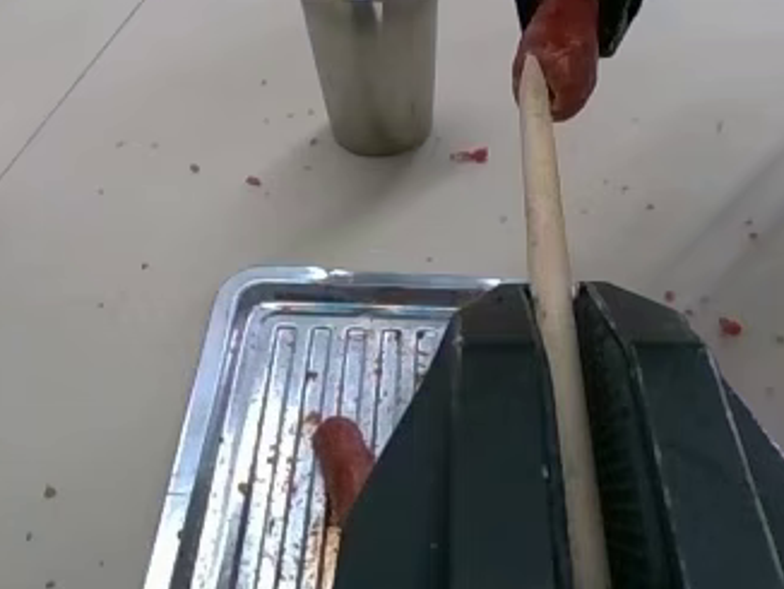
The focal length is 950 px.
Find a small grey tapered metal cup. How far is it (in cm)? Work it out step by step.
Location: (373, 34)
Edges: (309, 38), (436, 38)
Size in the image = 436 − 309 = 127 px
Actual size ≈ 5.0 cm
Depth = focal length × actual size ÷ size in the image = 950 × 5.0 ÷ 127 = 37.4 cm
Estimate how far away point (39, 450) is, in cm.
29.9
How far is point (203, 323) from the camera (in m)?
0.34
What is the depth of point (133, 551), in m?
0.27
